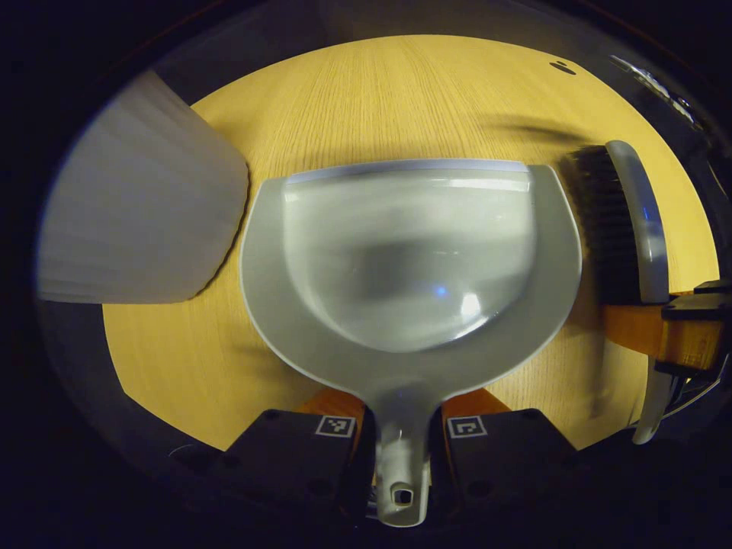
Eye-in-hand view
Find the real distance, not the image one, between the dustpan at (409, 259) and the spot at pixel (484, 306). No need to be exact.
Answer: A straight line from the dustpan at (409, 259) to the spot at pixel (484, 306) would be 52 mm long.
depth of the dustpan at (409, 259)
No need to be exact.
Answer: The dustpan at (409, 259) appears at a camera distance of 132 mm.
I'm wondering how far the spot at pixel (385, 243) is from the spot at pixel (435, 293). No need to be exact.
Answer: The 3D distance between the spot at pixel (435, 293) and the spot at pixel (385, 243) comes to 42 mm.
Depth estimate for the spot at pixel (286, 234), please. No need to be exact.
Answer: From the lens, the spot at pixel (286, 234) is about 148 mm away.
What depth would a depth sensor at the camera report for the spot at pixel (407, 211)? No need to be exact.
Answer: The depth at the spot at pixel (407, 211) is 131 mm.
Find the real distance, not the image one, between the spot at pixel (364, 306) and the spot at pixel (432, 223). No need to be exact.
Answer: Measured in 3D, the distance from the spot at pixel (364, 306) to the spot at pixel (432, 223) is 66 mm.
